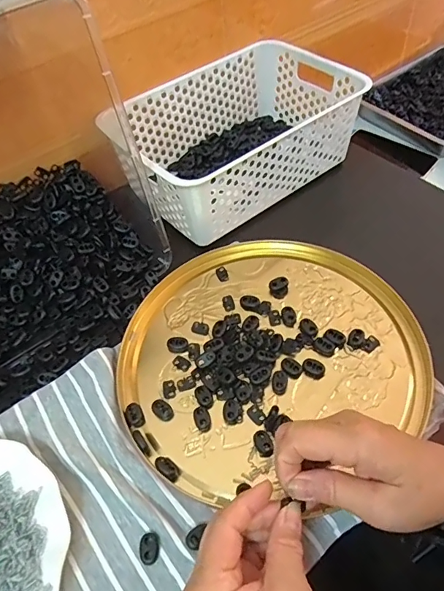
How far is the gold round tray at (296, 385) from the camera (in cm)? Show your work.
Endpoints: (116, 372), (434, 372)
Physical span ≈ 32.1 cm
Apparent span = 434 - 116 = 318 px
Focal length ≈ 440 px
Depth = focal length × physical span / apparent span = 440 × 32.1 / 318 = 44.4 cm
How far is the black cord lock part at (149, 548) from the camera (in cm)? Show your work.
Endpoints: (149, 532), (149, 565)
Physical span ≈ 2.6 cm
Apparent span = 565 - 532 = 33 px
Depth = focal length × physical span / apparent span = 440 × 2.6 / 33 = 34.7 cm
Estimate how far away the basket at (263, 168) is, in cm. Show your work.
Endpoints: (146, 179), (371, 80)
Physical span ≈ 32.7 cm
Apparent span = √((371 - 146)² + (179 - 80)²) = 246 px
Depth = focal length × physical span / apparent span = 440 × 32.7 / 246 = 58.5 cm
